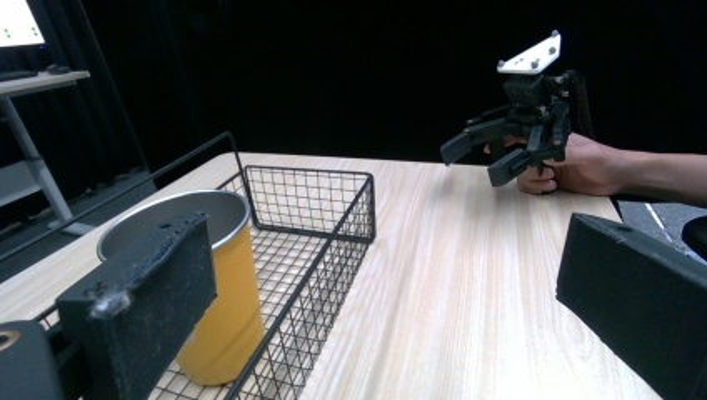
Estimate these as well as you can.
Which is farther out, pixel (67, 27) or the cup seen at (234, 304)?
pixel (67, 27)
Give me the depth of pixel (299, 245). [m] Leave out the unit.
0.390
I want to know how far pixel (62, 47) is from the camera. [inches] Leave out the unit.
74.3
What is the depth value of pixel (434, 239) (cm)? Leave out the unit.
38.2
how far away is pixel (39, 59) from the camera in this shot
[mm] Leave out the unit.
1675
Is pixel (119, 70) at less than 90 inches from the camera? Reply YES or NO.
YES.
